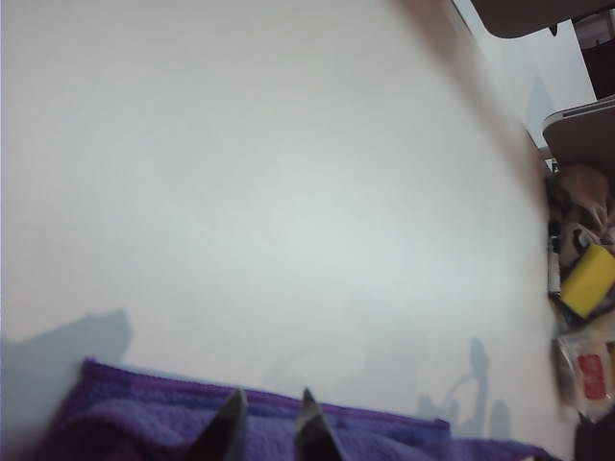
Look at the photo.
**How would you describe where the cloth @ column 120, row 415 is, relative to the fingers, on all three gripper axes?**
Left by 57 millimetres, down by 47 millimetres, forward by 34 millimetres

